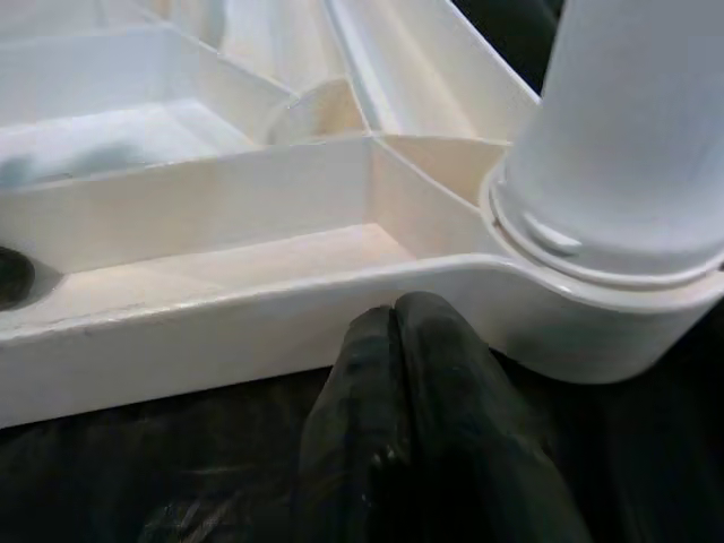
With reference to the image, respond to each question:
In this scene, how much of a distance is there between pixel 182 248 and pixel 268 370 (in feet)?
0.186

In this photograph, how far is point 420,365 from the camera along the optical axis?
0.067 m

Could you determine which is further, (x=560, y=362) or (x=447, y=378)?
(x=560, y=362)

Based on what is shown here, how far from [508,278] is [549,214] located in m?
0.015

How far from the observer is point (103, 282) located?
0.135 m

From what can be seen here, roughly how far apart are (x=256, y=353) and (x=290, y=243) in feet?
0.165

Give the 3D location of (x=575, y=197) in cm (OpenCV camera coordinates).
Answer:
(3.8, -1.2, 8.2)

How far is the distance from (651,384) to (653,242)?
0.140ft

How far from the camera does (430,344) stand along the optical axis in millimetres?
70

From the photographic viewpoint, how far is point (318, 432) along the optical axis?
6.1cm

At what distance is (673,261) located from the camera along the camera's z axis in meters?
0.083

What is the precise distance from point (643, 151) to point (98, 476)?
124mm

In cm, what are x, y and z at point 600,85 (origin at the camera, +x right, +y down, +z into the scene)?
(3.8, -2.8, 7.3)

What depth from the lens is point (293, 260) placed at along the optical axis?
5.44 inches

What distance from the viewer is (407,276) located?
0.089m

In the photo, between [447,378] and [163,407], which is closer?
[447,378]

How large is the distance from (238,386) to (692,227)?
99 mm

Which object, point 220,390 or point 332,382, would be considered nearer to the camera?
point 332,382

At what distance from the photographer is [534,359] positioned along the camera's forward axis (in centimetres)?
10.5

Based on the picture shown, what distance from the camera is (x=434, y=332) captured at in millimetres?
72

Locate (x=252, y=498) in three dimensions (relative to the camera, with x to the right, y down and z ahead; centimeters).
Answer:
(-2.3, 4.9, 9.6)
